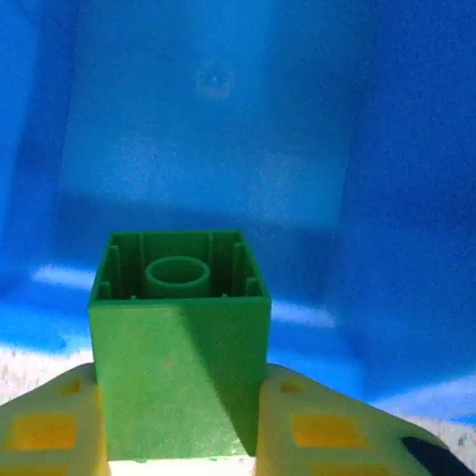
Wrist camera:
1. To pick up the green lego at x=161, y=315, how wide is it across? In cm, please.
Approximately 3.1cm.
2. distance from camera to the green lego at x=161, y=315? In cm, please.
Approximately 7.6cm.
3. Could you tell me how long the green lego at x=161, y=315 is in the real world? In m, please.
Approximately 0.047m.
